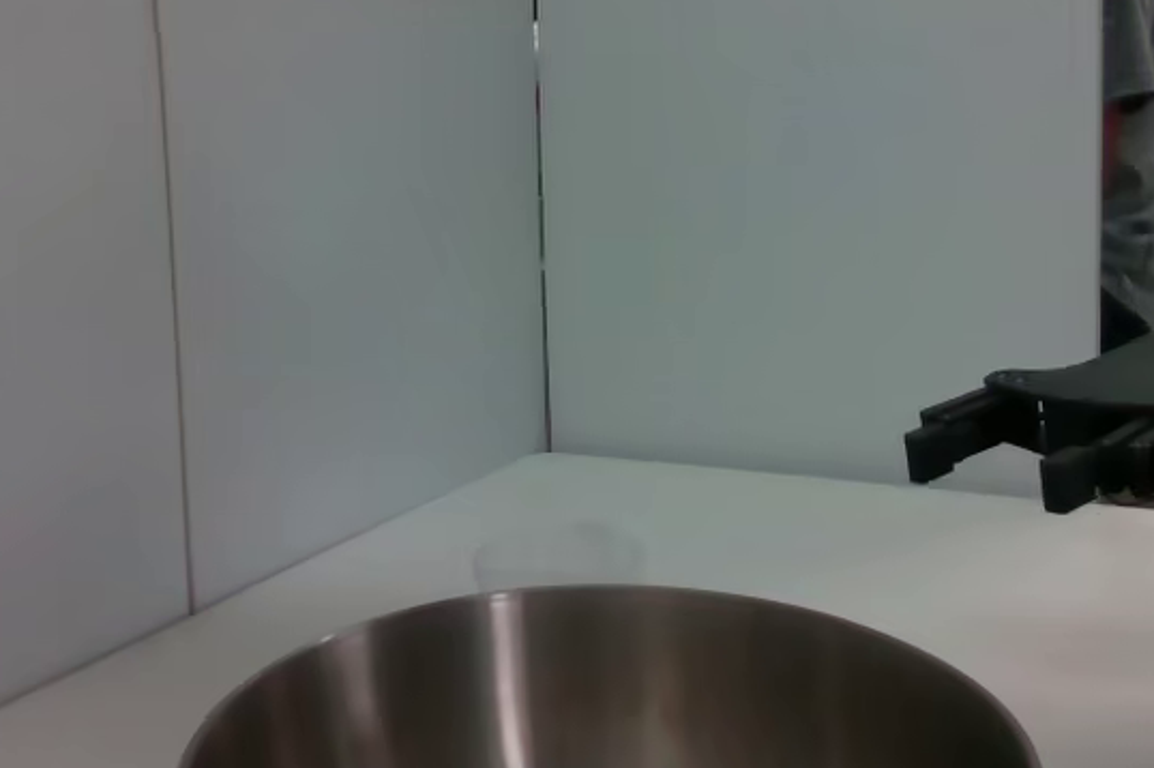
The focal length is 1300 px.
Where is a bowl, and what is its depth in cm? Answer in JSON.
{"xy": [627, 693], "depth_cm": 43.7}
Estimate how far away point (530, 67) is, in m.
1.03
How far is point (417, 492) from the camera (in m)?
0.89
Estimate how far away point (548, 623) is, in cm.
44.4
